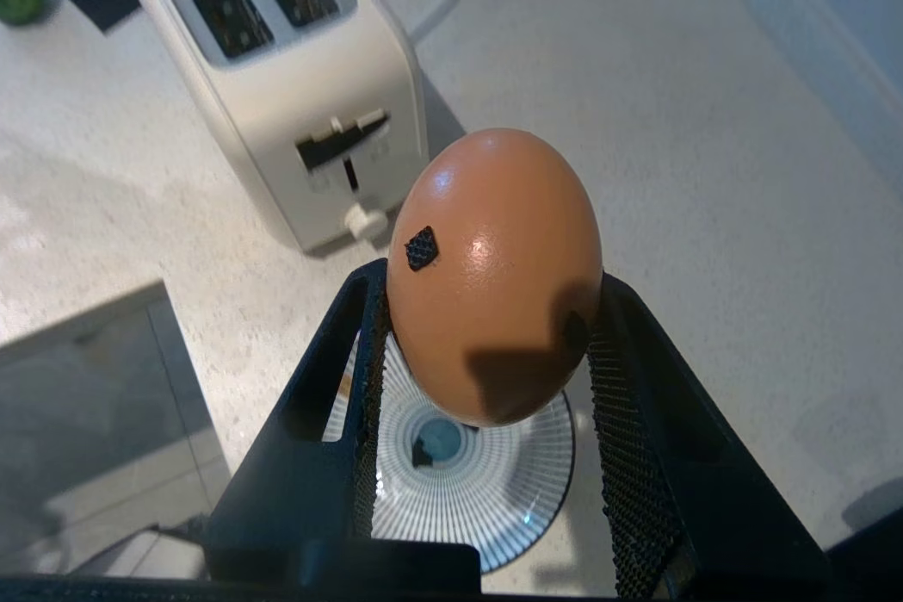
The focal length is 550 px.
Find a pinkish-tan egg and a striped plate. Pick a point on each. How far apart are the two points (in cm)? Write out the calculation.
Pinkish-tan egg: pixel (494, 275), depth ≈ 9.1 cm
Striped plate: pixel (485, 509), depth ≈ 37.4 cm
Offset in the image plane ≈ 14.3 cm
Depth offset = 37.4 - 9.1 = 28.3 cm
Straight-line distance = sqrt(offset in the image plane^2 + depth offset^2) = sqrt(14.3^2 + 28.3^2) = 31.7 cm
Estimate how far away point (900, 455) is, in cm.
39.3
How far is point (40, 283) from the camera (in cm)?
41.8
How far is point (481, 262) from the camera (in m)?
0.09
